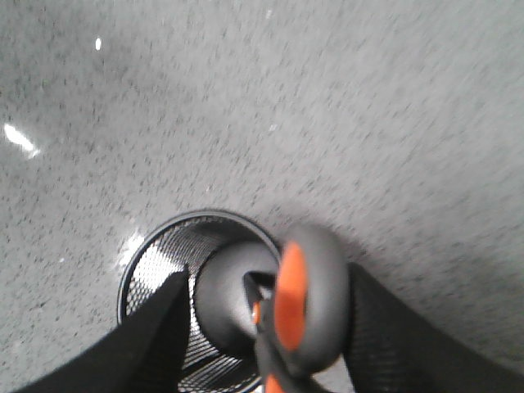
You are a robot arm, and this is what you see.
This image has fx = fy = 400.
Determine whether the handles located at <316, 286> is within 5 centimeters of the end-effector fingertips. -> Yes.
